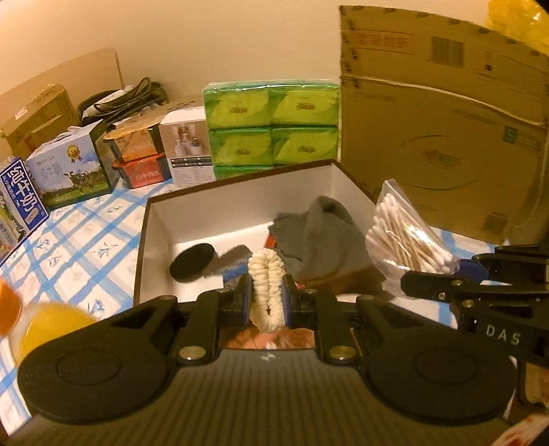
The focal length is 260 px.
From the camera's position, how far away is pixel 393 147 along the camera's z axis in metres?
0.403

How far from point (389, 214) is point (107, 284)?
1.542 ft

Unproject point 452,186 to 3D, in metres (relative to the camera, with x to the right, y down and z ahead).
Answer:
(0.337, -0.056, 0.377)

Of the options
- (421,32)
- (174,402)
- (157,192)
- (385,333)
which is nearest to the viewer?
(174,402)

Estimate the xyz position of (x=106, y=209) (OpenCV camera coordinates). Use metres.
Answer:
(-0.438, -0.022, 0.596)

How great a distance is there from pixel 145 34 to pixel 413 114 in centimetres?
146.6

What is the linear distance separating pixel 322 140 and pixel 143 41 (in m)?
1.357

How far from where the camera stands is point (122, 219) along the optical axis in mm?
554

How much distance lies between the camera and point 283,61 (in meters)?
0.902

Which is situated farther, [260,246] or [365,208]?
[260,246]

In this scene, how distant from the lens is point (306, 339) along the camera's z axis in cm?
23.6

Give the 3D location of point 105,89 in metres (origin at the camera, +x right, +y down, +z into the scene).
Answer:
(-1.065, -0.840, 1.272)

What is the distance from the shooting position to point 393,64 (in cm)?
31.4

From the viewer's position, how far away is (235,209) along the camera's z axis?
46.1cm

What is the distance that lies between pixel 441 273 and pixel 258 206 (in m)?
0.361

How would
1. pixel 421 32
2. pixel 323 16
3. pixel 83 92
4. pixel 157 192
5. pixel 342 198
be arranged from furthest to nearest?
pixel 83 92
pixel 323 16
pixel 157 192
pixel 342 198
pixel 421 32

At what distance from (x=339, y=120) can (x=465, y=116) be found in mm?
238

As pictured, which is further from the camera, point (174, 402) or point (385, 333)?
point (385, 333)

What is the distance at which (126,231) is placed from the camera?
518mm

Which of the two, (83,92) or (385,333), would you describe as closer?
(385,333)

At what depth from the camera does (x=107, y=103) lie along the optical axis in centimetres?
103.6

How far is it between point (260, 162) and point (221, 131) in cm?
10.3

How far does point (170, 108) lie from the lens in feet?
3.409
